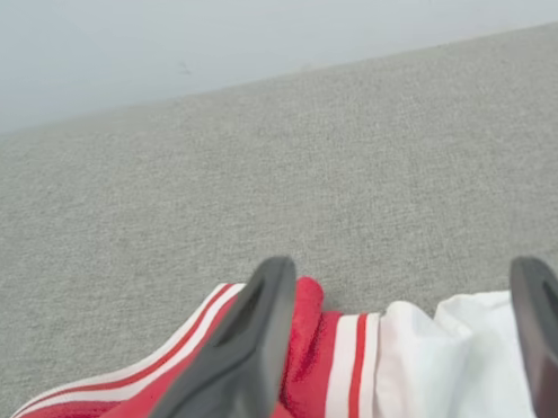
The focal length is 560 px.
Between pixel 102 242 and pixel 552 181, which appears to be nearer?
pixel 552 181

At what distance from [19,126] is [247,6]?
1.003 ft

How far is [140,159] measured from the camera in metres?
0.38

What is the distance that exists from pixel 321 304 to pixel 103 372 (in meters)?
0.09

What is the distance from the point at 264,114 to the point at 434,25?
0.30 metres

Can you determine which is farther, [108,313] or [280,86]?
[280,86]

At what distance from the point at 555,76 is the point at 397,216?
161 mm

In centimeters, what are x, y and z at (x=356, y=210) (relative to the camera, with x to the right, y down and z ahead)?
(3.9, 0.0, 27.6)

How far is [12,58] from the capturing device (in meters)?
0.65

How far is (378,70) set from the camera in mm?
402

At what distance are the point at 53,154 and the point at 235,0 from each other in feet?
0.89

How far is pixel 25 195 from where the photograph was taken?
1.247ft

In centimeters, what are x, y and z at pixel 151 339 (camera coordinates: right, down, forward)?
(-5.4, 5.7, 25.0)

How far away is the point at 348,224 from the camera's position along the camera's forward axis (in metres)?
0.27

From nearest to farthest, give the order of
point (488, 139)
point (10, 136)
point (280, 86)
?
point (488, 139) < point (280, 86) < point (10, 136)

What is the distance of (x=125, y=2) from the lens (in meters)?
0.61

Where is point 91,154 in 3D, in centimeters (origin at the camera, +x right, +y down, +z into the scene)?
(-12.2, -3.6, 40.3)

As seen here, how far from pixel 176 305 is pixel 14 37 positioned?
19.26 inches

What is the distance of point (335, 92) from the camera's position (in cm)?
38.8

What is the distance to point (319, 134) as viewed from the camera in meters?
0.34

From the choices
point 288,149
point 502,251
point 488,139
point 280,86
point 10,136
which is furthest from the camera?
point 10,136

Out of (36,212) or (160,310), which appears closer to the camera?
(160,310)

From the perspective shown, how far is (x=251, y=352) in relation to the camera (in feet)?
0.28
